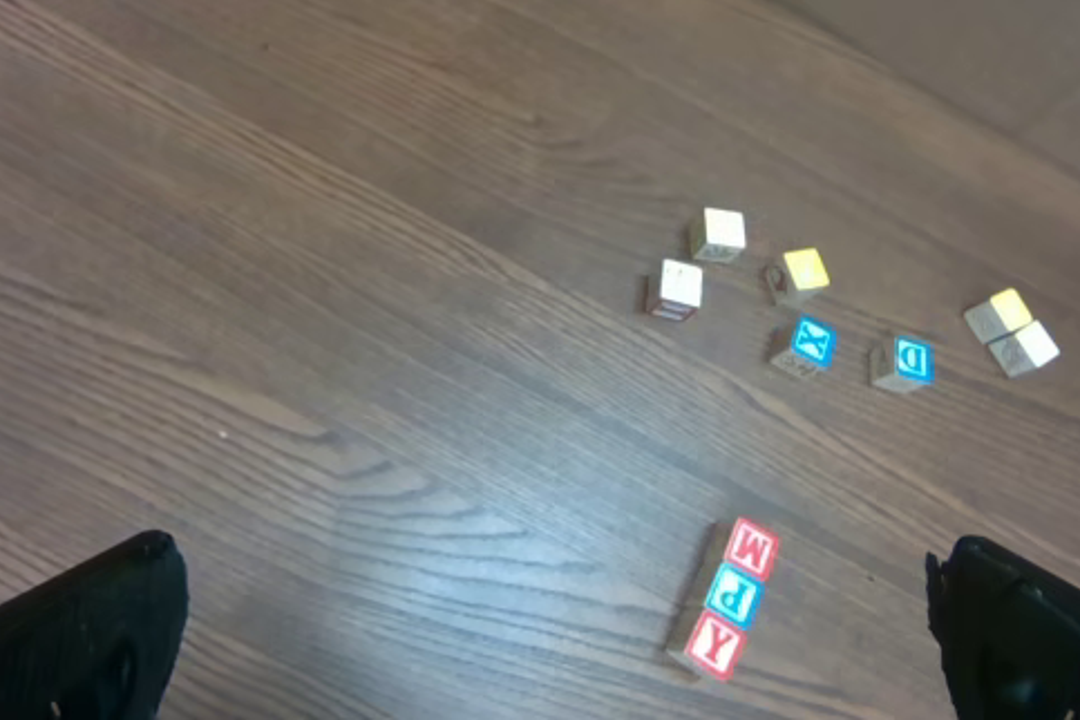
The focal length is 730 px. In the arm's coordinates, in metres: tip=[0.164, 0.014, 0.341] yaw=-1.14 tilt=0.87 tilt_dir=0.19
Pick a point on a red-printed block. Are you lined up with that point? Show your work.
Red-printed block: at (750, 551)
Where the gripper would land if lowered vertically: (382, 597)
Offset right in the image: about 0.216 m
Offset up in the image: about 0.029 m
Image right, in the arm's axes = (cos(yaw), sin(yaw)) = (cos(-1.14), sin(-1.14)) = (0.418, -0.909)
Image up, in the arm's axes = (-sin(yaw), cos(yaw)) = (0.909, 0.418)
Move = offset right * image right + offset up * image up = 0.216 * (0.418, -0.909) + 0.029 * (0.909, 0.418) = (0.117, -0.184) m
Target = tip + move = (0.164, 0.014) + (0.117, -0.184) = (0.281, -0.170) m
Distance to move = sqrt(0.117^2 + (-0.184)^2) = 0.218 m
Lined up (within 0.02 m)? 0.218 >= 0.02, so no
